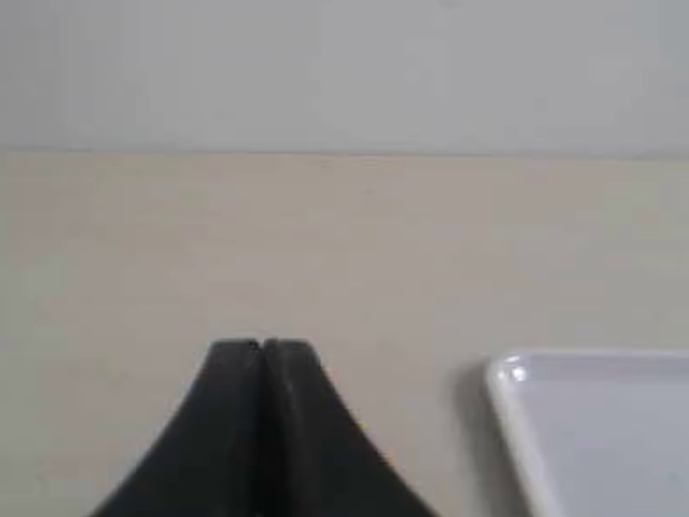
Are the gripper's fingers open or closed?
Closed together
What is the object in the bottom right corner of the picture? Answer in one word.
Tray
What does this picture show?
Dark gripper fingers reach over a pale beige surface with a white tray at the lower right and a plain light grey area behind.
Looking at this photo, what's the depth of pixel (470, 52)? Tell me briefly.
The photo places pixel (470, 52) at a depth of 61.5 centimeters.
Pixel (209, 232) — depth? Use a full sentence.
Seen from the camera, pixel (209, 232) lies at a depth of 56.1 centimeters.
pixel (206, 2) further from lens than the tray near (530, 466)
yes
